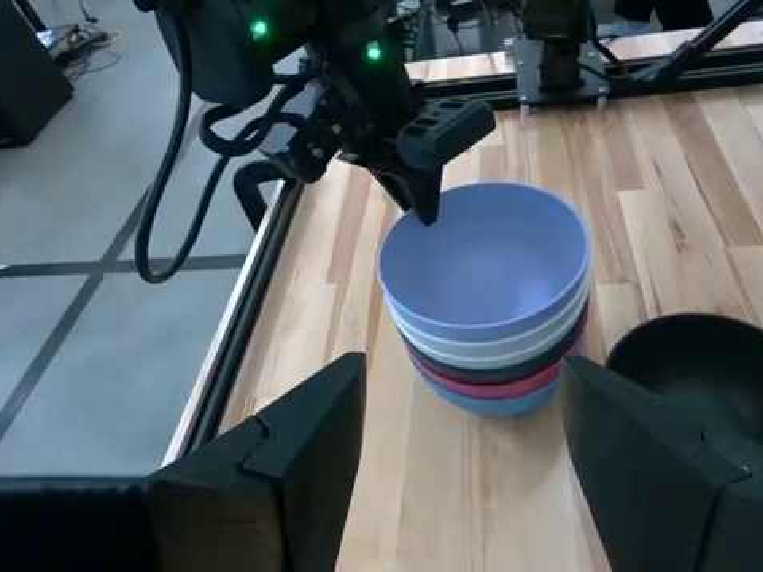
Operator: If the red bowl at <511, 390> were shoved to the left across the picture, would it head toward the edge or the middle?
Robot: The middle.
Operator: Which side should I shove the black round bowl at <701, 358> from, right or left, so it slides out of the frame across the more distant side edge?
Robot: Right.
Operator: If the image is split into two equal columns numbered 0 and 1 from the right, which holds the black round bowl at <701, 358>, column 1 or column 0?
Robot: Column 0.
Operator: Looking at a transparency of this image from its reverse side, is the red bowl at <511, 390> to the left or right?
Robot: Left.
